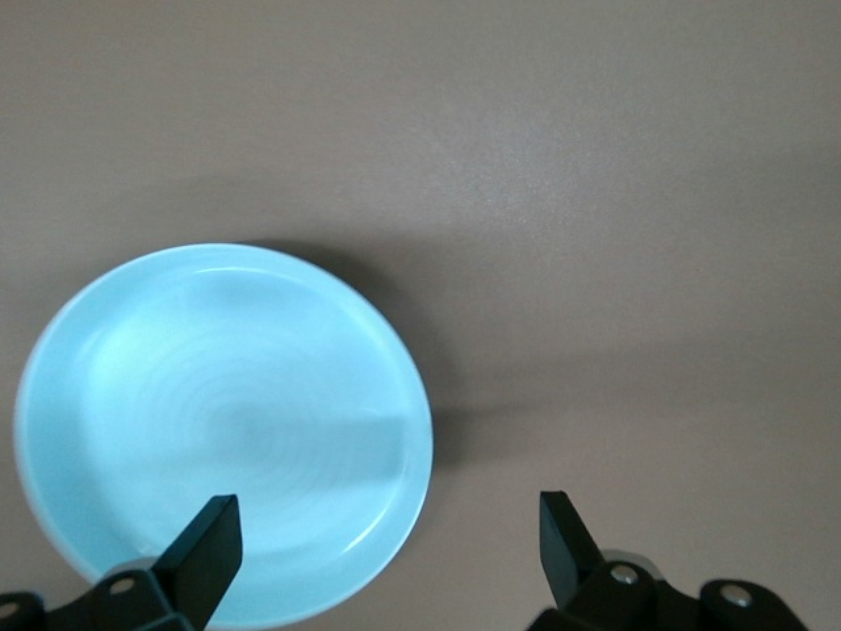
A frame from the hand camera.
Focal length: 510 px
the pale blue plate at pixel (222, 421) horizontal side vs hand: left
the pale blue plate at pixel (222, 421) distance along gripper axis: 90 millimetres
